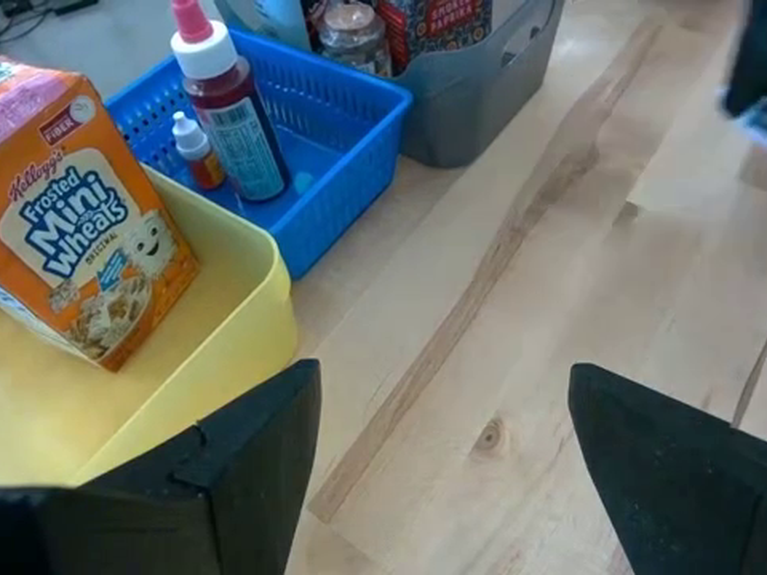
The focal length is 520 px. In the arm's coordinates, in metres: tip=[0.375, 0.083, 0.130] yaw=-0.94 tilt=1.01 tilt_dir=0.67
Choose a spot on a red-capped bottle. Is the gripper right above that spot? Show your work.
Red-capped bottle: at (219, 85)
Where the gripper would land: (441, 526)
Gap right in the picture ≈ -0.098 m
Gap up in the picture ≈ 0.177 m
Picture right, in the arm's axes = (cos(yaw), sin(yaw)) = (cos(-0.94), sin(-0.94)) = (0.590, -0.808)
Picture up, in the arm's axes = (-sin(yaw), cos(yaw)) = (0.808, 0.590)
Move = gap right × picture right + gap up × picture up = -0.098 × (0.590, -0.808) + 0.177 × (0.808, 0.590) = (0.085, 0.184) m
New position = tip + move = (0.375, 0.083) + (0.085, 0.184) = (0.460, 0.267) m
Distance to move = √(0.085² + 0.184²) = 0.203 m
Lined up (within 0.02 m)? 0.203 ≥ 0.02, so no
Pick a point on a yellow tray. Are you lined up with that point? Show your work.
Yellow tray: at (40, 417)
Where the gripper would land: (441, 526)
Gap right in the picture ≈ -0.190 m
Gap up in the picture ≈ 0.051 m
Picture right, in the arm's axes = (cos(yaw), sin(yaw)) = (cos(-0.94), sin(-0.94)) = (0.590, -0.808)
Picture up, in the arm's axes = (-sin(yaw), cos(yaw)) = (0.808, 0.590)
Move = gap right × picture right + gap up × picture up = -0.190 × (0.590, -0.808) + 0.051 × (0.808, 0.590) = (-0.071, 0.184) m
New position = tip + move = (0.375, 0.083) + (-0.071, 0.184) = (0.304, 0.267) m
Distance to move = √((-0.071)² + 0.184²) = 0.197 m
Lined up (within 0.02 m)? 0.197 ≥ 0.02, so no
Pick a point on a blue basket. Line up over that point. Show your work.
Blue basket: at (336, 109)
Where the gripper would land: (441, 526)
Gap right in the picture ≈ -0.051 m
Gap up in the picture ≈ 0.214 m
Picture right, in the arm's axes = (cos(yaw), sin(yaw)) = (cos(-0.94), sin(-0.94)) = (0.590, -0.808)
Picture up, in the arm's axes = (-sin(yaw), cos(yaw)) = (0.808, 0.590)
Move = gap right × picture right + gap up × picture up = -0.051 × (0.590, -0.808) + 0.214 × (0.808, 0.590) = (0.143, 0.167) m
New position = tip + move = (0.375, 0.083) + (0.143, 0.167) = (0.518, 0.250) m
Distance to move = √(0.143² + 0.167²) = 0.220 m
Lined up before the move (within 0.02 m)? 0.220 ≥ 0.02, so no
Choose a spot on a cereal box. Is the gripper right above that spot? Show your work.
Cereal box: at (23, 202)
Where the gripper would land: (441, 526)
Gap right in the picture ≈ -0.147 m
Gap up in the picture ≈ 0.086 m
Picture right, in the arm's axes = (cos(yaw), sin(yaw)) = (cos(-0.94), sin(-0.94)) = (0.590, -0.808)
Picture up, in the arm's axes = (-sin(yaw), cos(yaw)) = (0.808, 0.590)
Move = gap right × picture right + gap up × picture up = -0.147 × (0.590, -0.808) + 0.086 × (0.808, 0.590) = (-0.017, 0.170) m
New position = tip + move = (0.375, 0.083) + (-0.017, 0.170) = (0.358, 0.253) m
Distance to move = √((-0.017)² + 0.170²) = 0.171 m
Lined up (within 0.02 m)? 0.171 ≥ 0.02, so no
